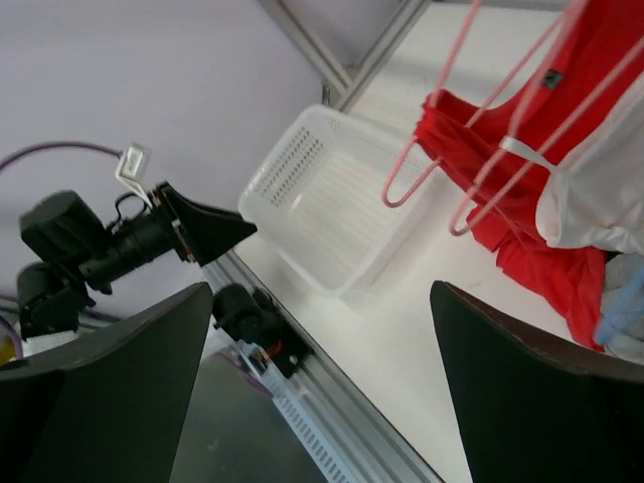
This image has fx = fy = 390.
Suppose the image is cut in two down the middle and only the left piece is saved. Is the part of the red cloth near (567, 276) in the saved piece?
[A] no
[B] yes
A
Which way should I slide the picture under the crop box to centre the white cloth near (591, 201), right or left?
[A] left
[B] right
A
